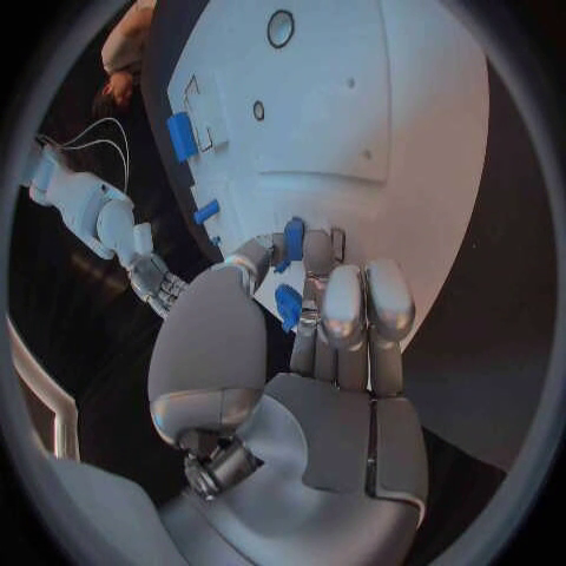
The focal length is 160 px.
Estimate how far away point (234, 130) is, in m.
0.124
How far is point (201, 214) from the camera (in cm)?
19.7
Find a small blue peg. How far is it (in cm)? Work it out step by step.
Location: (289, 308)
Endpoints: (288, 284), (288, 331)
Size in the image = 331 - 284 = 47 px
Physical size ≈ 6.5 cm
Depth = focal length × physical size / size in the image = 160 × 6.5 / 47 = 22.1 cm
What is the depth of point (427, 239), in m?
0.070
